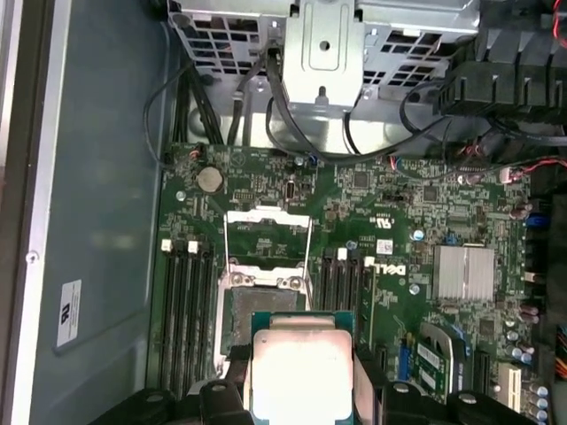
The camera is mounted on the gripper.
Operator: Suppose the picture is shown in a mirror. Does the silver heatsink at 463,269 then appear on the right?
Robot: No.
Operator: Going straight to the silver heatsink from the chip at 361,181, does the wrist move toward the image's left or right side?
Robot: Right.
